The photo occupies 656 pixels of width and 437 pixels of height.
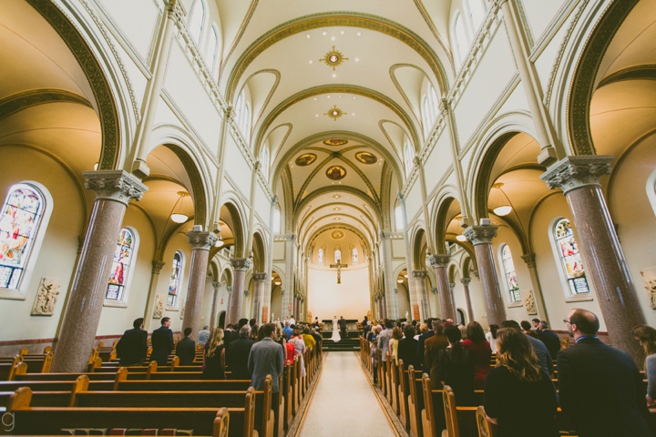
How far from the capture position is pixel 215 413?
2406 millimetres

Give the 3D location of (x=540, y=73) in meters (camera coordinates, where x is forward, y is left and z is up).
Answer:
(5.98, -4.04, 2.76)

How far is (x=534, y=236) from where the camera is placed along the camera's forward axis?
14.2 meters

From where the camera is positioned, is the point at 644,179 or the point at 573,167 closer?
the point at 573,167

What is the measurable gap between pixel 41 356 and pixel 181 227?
27.8ft

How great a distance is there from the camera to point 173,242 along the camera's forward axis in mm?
16516

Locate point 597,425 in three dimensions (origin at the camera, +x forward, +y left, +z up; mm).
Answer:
(1965, -1680, -1294)

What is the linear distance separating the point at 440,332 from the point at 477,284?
18.1 m

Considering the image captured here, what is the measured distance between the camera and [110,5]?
557 cm

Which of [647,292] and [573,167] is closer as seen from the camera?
[573,167]

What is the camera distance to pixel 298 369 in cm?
643

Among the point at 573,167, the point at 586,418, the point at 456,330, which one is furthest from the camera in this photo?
the point at 573,167

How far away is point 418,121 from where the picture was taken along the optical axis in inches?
551

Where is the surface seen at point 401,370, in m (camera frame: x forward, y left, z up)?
(4.85, -1.13, -2.35)

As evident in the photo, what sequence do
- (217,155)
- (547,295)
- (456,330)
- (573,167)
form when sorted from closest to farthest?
1. (456,330)
2. (573,167)
3. (217,155)
4. (547,295)

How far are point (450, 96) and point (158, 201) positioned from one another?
12814mm

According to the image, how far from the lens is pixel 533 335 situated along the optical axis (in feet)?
15.8

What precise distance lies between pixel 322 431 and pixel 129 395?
9.81 ft

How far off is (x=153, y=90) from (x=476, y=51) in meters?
8.11

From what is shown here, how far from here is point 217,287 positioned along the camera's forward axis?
20719 millimetres

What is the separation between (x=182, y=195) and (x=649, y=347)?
14.7 m

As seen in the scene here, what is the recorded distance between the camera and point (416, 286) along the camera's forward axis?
15906 mm

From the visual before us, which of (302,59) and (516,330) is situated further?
(302,59)
